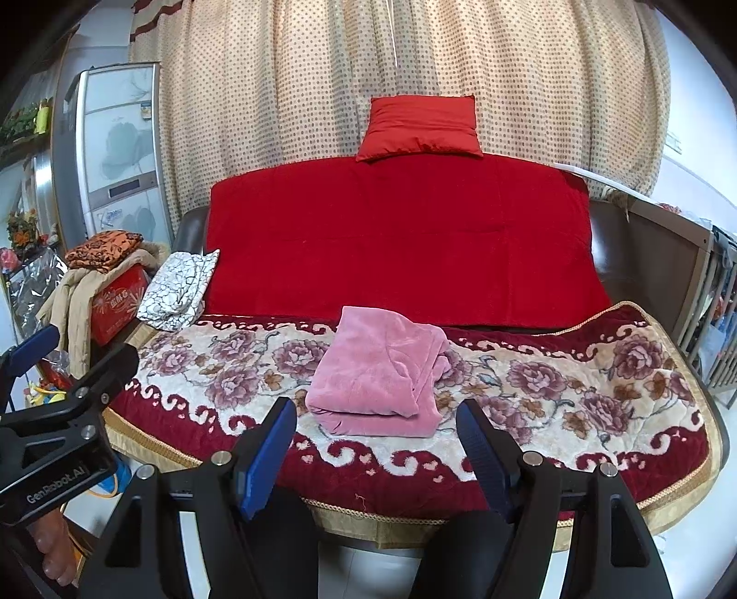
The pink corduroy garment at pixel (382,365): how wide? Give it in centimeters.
19.8 cm.

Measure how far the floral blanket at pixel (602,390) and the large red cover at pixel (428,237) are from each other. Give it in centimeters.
60.3 cm.

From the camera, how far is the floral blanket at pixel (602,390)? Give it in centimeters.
46.0 cm.

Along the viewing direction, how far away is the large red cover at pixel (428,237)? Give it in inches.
30.0 in.

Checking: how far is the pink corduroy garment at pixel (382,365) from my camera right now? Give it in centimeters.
45.5 cm.

